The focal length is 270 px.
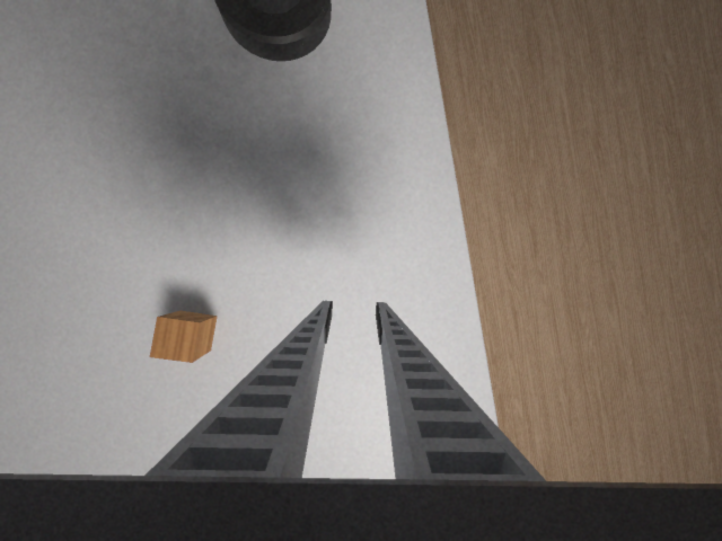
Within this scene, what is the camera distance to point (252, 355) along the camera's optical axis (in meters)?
0.218

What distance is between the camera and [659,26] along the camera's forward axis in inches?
44.76

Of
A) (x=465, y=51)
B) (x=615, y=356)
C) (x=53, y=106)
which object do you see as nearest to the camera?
(x=53, y=106)

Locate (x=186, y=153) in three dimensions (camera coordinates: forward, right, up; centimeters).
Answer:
(21.3, -14.0, 9.4)

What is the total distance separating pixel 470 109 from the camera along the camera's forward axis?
1.051m

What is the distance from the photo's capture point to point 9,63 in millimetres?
200

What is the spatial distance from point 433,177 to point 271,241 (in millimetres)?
151

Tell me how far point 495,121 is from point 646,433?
146.5cm

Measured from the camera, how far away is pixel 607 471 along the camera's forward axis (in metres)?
1.113

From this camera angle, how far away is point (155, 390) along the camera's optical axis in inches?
8.29

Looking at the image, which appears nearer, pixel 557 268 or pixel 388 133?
pixel 388 133

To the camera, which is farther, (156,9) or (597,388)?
(597,388)

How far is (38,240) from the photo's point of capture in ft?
0.663

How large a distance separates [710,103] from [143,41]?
202.9 centimetres

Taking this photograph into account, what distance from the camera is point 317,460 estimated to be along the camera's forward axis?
224mm

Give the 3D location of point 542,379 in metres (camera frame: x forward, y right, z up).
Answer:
(1.083, 0.740, -0.445)

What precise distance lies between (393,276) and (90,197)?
0.809ft
